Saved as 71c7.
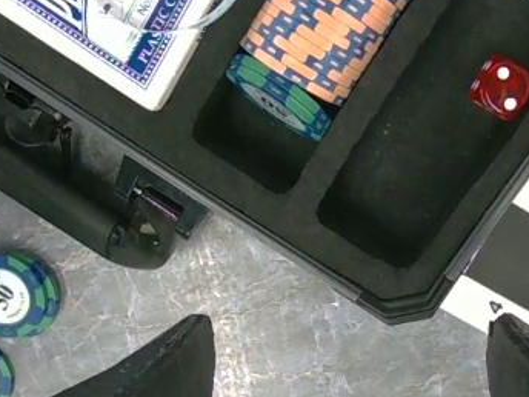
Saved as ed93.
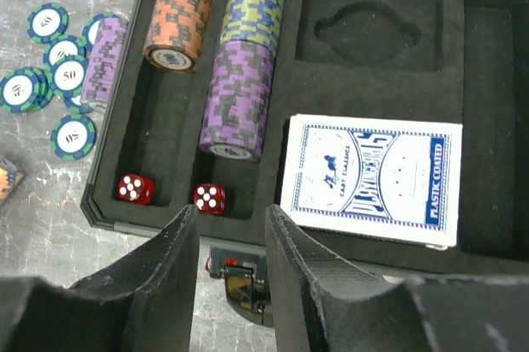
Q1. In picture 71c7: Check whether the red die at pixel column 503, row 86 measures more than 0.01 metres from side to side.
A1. yes

